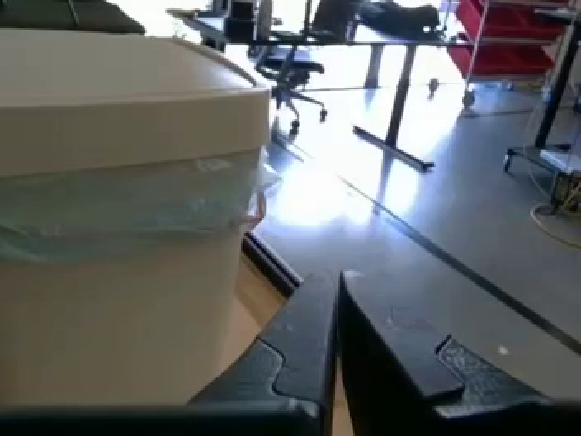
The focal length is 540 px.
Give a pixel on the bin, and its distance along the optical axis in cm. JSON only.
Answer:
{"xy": [85, 238], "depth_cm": 31.9}

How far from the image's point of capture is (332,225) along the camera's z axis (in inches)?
101.08

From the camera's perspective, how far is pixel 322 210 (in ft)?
8.852

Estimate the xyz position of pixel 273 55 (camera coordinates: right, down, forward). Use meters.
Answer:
(-0.113, -1.062, 3.468)

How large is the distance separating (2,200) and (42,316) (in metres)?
0.090

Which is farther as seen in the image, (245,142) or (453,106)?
(453,106)

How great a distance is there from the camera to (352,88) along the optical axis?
14.571 ft

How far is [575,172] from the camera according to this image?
123.65 inches

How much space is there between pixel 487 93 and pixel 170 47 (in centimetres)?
527.3

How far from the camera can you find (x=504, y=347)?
191.8 cm

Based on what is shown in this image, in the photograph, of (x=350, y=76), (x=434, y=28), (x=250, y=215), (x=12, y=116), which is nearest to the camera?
(x=12, y=116)

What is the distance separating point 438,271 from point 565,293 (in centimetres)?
54.9

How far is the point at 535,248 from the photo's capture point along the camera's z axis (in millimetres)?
2631

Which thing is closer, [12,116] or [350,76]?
[12,116]

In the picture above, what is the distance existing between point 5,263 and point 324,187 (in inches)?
104.94

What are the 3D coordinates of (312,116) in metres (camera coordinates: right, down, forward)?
(0.165, -0.755, 3.962)

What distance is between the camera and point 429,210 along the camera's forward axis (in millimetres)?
2856

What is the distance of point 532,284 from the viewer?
7.640 feet
